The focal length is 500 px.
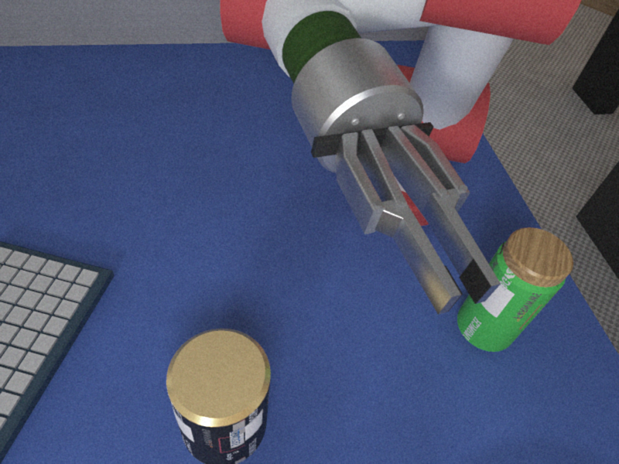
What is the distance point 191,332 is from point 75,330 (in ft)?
0.350

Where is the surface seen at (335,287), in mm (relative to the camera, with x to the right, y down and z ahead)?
(28, 60, 544)

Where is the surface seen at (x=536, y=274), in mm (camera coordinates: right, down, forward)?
(186, 35, 410)

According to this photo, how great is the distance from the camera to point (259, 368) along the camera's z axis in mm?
362

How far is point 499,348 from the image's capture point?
501 mm

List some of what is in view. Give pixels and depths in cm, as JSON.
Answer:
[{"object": "jar", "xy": [520, 290], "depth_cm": 42.5}, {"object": "can", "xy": [220, 395], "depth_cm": 34.6}]

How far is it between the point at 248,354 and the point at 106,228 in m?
0.287

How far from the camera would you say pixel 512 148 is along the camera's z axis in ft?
5.713

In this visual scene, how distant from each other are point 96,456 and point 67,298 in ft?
0.504

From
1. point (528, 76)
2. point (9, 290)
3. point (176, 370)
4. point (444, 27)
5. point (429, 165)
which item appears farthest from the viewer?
point (528, 76)

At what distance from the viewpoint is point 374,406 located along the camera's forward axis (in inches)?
18.28

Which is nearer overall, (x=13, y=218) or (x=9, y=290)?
(x=9, y=290)

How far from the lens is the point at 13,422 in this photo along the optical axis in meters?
0.412

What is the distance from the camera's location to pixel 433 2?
0.347 m

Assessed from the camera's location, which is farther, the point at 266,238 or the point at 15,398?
the point at 266,238

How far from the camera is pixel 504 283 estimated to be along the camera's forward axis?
17.10 inches

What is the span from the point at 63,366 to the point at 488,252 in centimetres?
47.2

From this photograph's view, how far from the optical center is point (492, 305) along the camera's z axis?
0.459 metres
